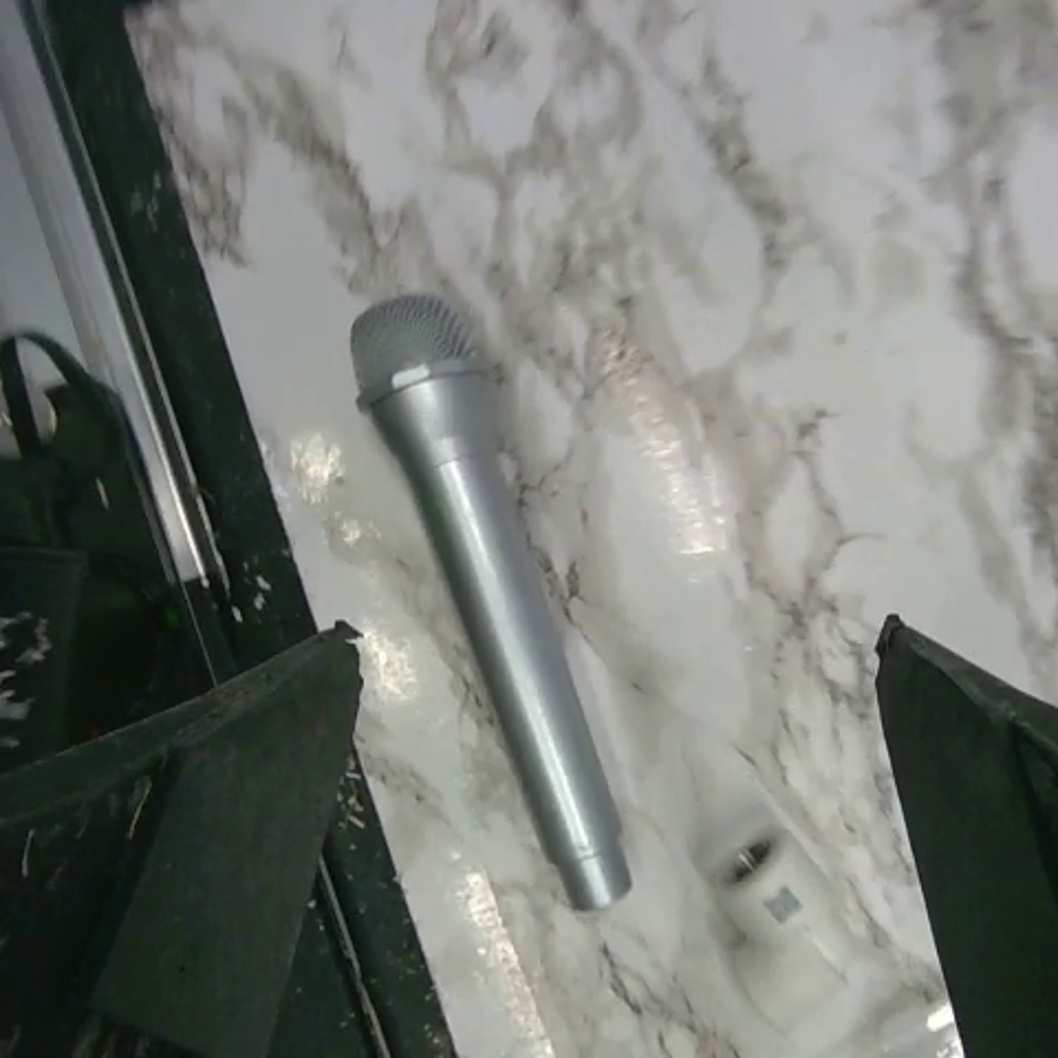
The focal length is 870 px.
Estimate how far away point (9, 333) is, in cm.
33.8
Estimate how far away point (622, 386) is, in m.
0.355
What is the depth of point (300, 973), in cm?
33.1
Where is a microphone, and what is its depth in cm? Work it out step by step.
Pixel: (422, 380)
Opposite edges: (386, 302), (630, 889)
Span in pixels = √((630 − 386)² + (889 − 302)²) = 636 px
Physical span ≈ 23.2 cm
Depth = focal length × physical span / span in pixels = 870 × 23.2 / 636 = 31.7 cm
